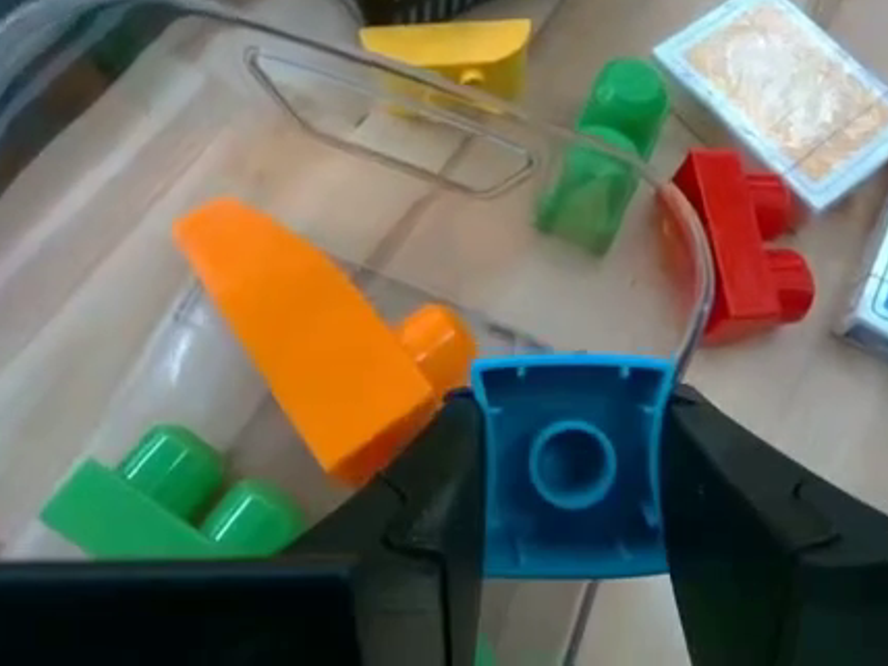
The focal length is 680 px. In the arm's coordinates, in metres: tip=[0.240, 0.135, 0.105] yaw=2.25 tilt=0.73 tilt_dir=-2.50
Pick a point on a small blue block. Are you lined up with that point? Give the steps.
Small blue block: at (565, 463)
Where the gripper would land if lowered vertically: (572, 416)
Gap right in the image ≈ -0.002 m
Gap up in the image ≈ -0.009 m
Image right, in the arm's axes = (cos(yaw), sin(yaw)) = (cos(2.25), sin(2.25)) = (-0.628, 0.778)
Image up, in the arm's axes = (-sin(yaw), cos(yaw)) = (-0.778, -0.628)
Move = gap right * image right + gap up * image up = -0.002 * (-0.628, 0.778) + (-0.009) * (-0.778, -0.628) = (0.008, 0.004) m
New position = tip + move = (0.240, 0.135) + (0.008, 0.004) = (0.248, 0.139) m
Distance to move = sqrt(0.008^2 + 0.004^2) = 0.009 m
Lined up (within 0.02 m)? 0.009 < 0.02, so yes
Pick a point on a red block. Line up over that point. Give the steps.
Red block: at (735, 241)
Where the gripper would land if lowered vertically: (572, 416)
Gap right in the image ≈ 0.067 m
Gap up in the image ≈ 0.076 m
Image right, in the arm's axes = (cos(yaw), sin(yaw)) = (cos(2.25), sin(2.25)) = (-0.628, 0.778)
Image up, in the arm's axes = (-sin(yaw), cos(yaw)) = (-0.778, -0.628)
Move = gap right * image right + gap up * image up = 0.067 * (-0.628, 0.778) + 0.076 * (-0.778, -0.628) = (-0.101, 0.004) m
New position = tip + move = (0.240, 0.135) + (-0.101, 0.004) = (0.139, 0.139) m
Distance to move = sqrt((-0.101)^2 + 0.004^2) = 0.101 m
Lined up already (within 0.02 m)? 0.101 >= 0.02, so no
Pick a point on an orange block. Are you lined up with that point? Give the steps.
Orange block: at (301, 343)
Where the gripper would land if lowered vertically: (572, 416)
Gap right in the image ≈ -0.070 m
Gap up in the image ≈ 0.040 m
Image right, in the arm's axes = (cos(yaw), sin(yaw)) = (cos(2.25), sin(2.25)) = (-0.628, 0.778)
Image up, in the arm's axes = (-sin(yaw), cos(yaw)) = (-0.778, -0.628)
Move = gap right * image right + gap up * image up = -0.070 * (-0.628, 0.778) + 0.040 * (-0.778, -0.628) = (0.013, -0.080) m
New position = tip + move = (0.240, 0.135) + (0.013, -0.080) = (0.253, 0.055) m
Distance to move = sqrt(0.013^2 + (-0.080)^2) = 0.081 m
Lined up (within 0.02 m)? 0.081 >= 0.02, so no
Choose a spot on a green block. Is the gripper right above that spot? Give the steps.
Green block: at (173, 490)
Where the gripper would land if lowered vertically: (572, 416)
Gap right in the image ≈ -0.105 m
Gap up in the image ≈ -0.003 m
Image right, in the arm's axes = (cos(yaw), sin(yaw)) = (cos(2.25), sin(2.25)) = (-0.628, 0.778)
Image up, in the arm's axes = (-sin(yaw), cos(yaw)) = (-0.778, -0.628)
Move = gap right * image right + gap up * image up = -0.105 * (-0.628, 0.778) + (-0.003) * (-0.778, -0.628) = (0.068, -0.080) m
New position = tip + move = (0.240, 0.135) + (0.068, -0.080) = (0.308, 0.055) m
Distance to move = sqrt(0.068^2 + (-0.080)^2) = 0.105 m
Lined up (within 0.02 m)? 0.105 >= 0.02, so no
